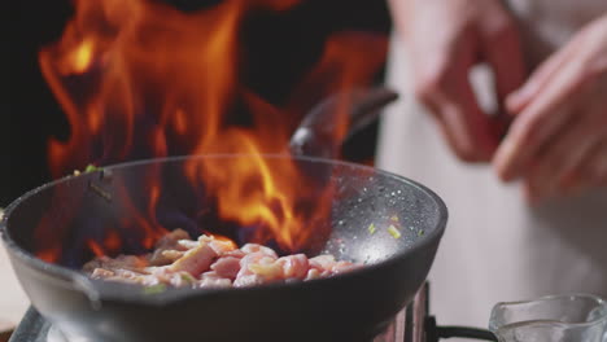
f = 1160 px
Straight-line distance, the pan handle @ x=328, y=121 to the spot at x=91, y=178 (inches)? 7.5 inches
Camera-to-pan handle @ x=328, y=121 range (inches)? 35.2 inches
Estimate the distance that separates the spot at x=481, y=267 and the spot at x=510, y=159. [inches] 11.4 inches
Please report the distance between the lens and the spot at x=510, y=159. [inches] 40.1 inches
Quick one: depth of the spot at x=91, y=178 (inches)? 31.9 inches
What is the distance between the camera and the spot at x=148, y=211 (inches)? 33.3 inches
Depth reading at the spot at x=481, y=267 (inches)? 50.5 inches
